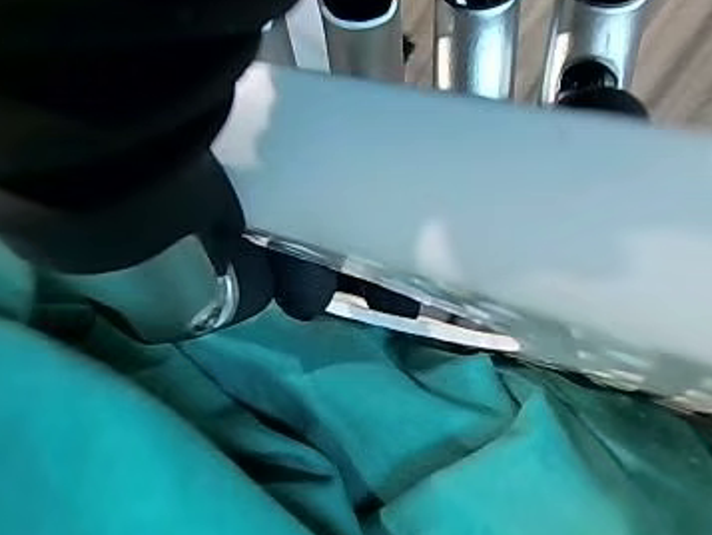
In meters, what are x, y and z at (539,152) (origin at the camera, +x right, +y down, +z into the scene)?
(0.023, -0.015, 0.080)

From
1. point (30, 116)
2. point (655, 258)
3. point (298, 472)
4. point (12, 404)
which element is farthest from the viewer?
point (298, 472)

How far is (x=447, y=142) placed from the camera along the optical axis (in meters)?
0.085

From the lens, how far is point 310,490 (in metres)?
0.137

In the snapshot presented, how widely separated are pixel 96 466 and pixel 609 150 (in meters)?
0.092

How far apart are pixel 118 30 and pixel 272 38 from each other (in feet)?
0.234

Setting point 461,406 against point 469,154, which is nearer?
point 469,154

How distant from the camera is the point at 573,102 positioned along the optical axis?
4.25 inches

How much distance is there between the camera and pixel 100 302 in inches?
3.57

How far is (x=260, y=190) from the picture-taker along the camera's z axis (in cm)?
9.6

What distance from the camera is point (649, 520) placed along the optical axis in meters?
0.129

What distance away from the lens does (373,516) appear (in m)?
0.138

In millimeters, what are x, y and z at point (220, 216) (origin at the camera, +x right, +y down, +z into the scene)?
(-19, -7, 89)

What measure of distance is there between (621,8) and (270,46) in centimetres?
6.1

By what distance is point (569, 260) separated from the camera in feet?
0.262

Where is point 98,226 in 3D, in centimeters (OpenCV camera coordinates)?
(-2.7, -0.4, 6.9)

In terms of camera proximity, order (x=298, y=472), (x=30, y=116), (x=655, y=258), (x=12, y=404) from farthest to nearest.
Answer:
(x=298, y=472)
(x=12, y=404)
(x=655, y=258)
(x=30, y=116)

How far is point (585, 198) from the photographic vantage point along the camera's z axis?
0.077 m

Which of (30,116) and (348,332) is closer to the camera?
(30,116)

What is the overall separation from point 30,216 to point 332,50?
0.070 metres

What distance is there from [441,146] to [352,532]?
0.286ft

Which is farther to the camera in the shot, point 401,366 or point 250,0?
point 401,366

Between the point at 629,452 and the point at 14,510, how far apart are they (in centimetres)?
11.7
